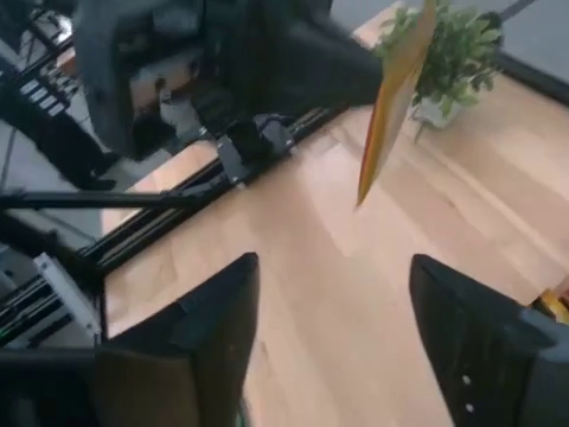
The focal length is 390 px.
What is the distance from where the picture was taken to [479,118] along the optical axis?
51.1cm

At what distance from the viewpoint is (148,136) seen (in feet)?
0.549

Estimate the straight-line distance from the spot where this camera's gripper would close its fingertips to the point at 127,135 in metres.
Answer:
0.105

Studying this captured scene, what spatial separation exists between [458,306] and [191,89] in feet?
0.481

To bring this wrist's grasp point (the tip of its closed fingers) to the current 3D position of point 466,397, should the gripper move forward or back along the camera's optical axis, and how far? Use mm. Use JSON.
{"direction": "back", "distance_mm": 31}

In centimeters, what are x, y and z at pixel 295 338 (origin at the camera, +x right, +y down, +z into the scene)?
(1.4, 14.9, 46.1)

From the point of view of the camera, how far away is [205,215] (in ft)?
2.169

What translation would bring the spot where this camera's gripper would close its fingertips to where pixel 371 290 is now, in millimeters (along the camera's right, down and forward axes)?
(87, 72, 342)

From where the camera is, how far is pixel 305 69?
17.8cm

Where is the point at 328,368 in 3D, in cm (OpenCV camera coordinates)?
(4.9, 17.0, 42.3)

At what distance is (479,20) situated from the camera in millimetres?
444

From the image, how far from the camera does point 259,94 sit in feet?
0.631

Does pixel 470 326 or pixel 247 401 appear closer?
pixel 470 326

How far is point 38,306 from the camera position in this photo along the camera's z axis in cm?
70.1

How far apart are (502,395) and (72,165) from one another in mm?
2430

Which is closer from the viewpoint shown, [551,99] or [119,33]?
[119,33]

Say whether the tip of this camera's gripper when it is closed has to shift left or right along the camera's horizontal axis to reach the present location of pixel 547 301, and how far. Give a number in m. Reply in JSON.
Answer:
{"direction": "right", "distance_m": 0.206}

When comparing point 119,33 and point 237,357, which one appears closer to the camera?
point 237,357

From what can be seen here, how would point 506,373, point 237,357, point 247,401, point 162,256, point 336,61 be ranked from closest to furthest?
point 506,373
point 237,357
point 336,61
point 247,401
point 162,256

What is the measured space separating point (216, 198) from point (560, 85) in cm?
52.4

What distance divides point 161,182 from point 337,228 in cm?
41.1

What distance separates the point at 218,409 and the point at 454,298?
54mm

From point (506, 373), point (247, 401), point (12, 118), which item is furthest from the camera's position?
point (12, 118)

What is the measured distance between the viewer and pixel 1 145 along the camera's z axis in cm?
360.3

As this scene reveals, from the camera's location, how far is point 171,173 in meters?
0.777

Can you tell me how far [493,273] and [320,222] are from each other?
0.229 m

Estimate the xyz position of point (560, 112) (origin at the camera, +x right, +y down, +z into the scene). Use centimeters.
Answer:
(34.4, -12.7, 45.9)
